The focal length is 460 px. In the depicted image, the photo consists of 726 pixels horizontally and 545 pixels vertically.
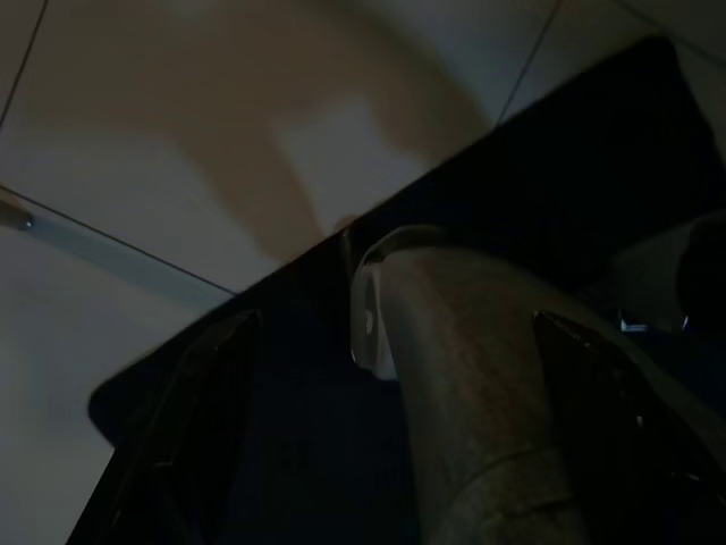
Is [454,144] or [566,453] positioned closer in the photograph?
[566,453]

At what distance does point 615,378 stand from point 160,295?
0.61 meters

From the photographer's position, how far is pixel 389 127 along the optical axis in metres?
0.59

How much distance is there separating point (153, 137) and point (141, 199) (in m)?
0.08

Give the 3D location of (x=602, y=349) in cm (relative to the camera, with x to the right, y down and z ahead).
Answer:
(4.6, 1.5, 8.6)

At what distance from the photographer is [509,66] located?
1.951 ft

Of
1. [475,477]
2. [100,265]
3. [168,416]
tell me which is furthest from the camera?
[100,265]

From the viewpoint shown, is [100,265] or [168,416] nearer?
[168,416]

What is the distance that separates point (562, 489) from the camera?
3.52 inches

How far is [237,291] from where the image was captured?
61.0cm

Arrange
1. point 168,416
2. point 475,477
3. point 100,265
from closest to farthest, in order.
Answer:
point 168,416 → point 475,477 → point 100,265

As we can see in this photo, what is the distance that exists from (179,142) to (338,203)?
0.710ft

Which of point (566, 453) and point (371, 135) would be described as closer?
point (566, 453)

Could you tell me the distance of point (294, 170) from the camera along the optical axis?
595 mm

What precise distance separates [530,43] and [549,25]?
0.03m

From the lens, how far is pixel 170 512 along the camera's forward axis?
0.07 metres

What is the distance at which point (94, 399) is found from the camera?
605 mm

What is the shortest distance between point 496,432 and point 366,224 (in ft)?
1.69

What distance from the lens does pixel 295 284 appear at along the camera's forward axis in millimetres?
613

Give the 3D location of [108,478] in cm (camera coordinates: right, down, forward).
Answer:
(-3.6, 2.9, 6.4)

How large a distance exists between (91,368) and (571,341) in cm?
65.9

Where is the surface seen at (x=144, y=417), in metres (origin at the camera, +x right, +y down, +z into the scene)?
(-0.035, 0.023, 0.071)

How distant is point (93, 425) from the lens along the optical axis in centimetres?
61.2
